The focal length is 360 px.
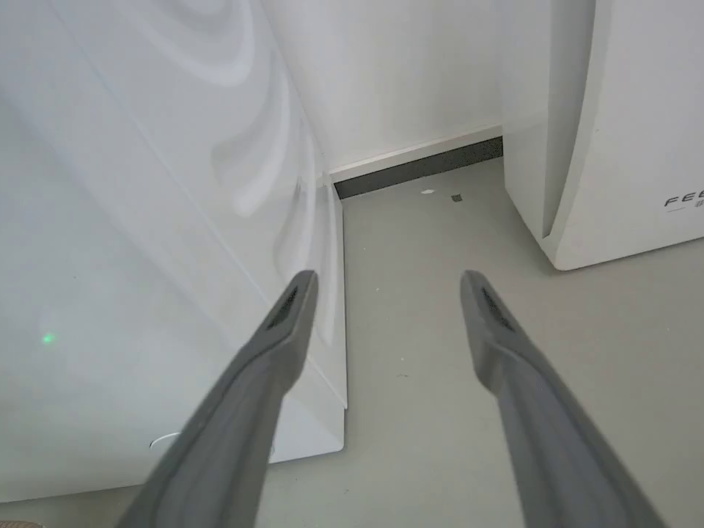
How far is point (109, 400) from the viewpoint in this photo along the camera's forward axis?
0.280m

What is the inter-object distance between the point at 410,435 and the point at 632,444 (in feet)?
0.717

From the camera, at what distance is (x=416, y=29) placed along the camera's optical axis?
1.805 ft

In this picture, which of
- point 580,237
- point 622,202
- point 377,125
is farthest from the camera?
point 377,125

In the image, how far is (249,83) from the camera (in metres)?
0.387

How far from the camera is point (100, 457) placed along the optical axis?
0.358 meters

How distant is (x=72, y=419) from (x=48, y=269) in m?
0.181

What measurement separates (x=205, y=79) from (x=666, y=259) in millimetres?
557

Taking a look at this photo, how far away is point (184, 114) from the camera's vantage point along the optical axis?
24.3 cm

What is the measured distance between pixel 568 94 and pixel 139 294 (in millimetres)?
387

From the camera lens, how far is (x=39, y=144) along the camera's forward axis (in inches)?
5.63

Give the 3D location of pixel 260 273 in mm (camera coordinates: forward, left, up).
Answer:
(293, 72, -7)

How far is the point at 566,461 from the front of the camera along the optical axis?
0.191 feet

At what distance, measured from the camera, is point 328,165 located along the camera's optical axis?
72.8 cm

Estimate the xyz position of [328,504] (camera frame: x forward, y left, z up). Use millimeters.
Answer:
(377, 24, -251)

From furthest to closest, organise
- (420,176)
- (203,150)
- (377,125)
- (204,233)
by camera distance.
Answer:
(420,176) → (377,125) → (203,150) → (204,233)

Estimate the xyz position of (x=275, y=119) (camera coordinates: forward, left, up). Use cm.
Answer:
(44.6, 9.3, 17.8)

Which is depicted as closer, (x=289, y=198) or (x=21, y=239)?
(x=21, y=239)

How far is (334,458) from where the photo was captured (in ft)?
1.336

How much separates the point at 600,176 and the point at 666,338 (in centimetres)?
20.0

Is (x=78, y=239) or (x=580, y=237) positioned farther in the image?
(x=580, y=237)

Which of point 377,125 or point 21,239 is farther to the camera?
point 377,125

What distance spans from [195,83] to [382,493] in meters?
0.408
